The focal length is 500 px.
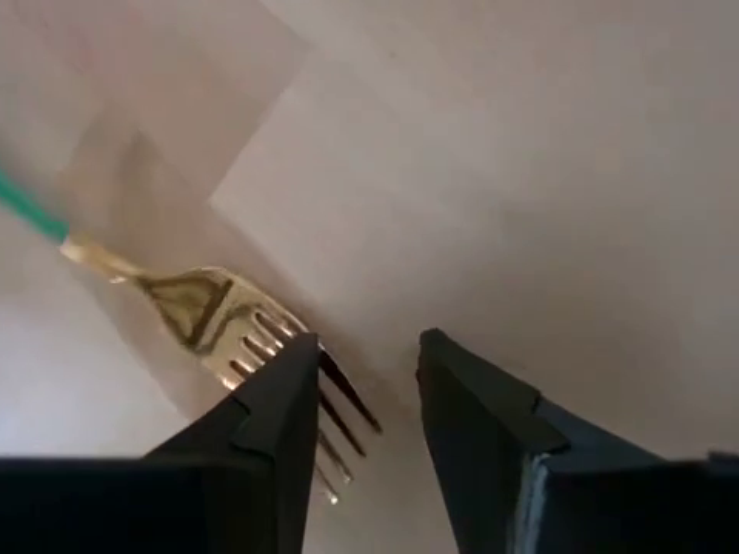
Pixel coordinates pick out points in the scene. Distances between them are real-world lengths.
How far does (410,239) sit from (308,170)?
30 mm

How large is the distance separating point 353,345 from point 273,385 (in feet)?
0.140

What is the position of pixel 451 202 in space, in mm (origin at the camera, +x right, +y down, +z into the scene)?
(17, -16, 110)

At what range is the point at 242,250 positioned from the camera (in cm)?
12.5

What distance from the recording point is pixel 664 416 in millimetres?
99

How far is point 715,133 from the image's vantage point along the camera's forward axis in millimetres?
96

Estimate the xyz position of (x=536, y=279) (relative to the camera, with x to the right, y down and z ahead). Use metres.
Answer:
(0.034, 0.000, 0.105)

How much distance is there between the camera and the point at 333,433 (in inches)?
4.68

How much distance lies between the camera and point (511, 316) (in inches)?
4.21

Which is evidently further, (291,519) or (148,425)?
(148,425)

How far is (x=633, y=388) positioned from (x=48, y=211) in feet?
0.532

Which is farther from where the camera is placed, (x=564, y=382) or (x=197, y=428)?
(x=564, y=382)

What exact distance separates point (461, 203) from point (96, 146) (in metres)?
0.106

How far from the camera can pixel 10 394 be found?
0.154 m

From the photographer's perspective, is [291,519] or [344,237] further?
[344,237]

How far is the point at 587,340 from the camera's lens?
103mm

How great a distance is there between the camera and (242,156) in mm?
125
